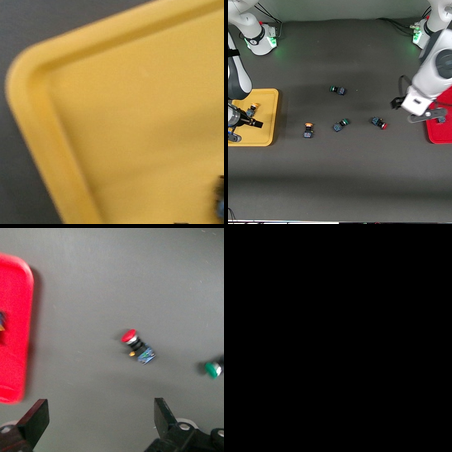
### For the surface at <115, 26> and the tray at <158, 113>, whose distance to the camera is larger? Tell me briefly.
The tray at <158, 113> is more distant.

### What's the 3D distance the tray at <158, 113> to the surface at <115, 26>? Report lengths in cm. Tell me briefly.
The distance is about 8.8cm.

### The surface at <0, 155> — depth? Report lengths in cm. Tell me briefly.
Depth: 29.3cm.

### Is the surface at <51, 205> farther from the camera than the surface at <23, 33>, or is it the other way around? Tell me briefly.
I think the surface at <51, 205>.

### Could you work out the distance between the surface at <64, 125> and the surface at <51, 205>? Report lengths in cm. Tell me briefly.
8.5cm or so.

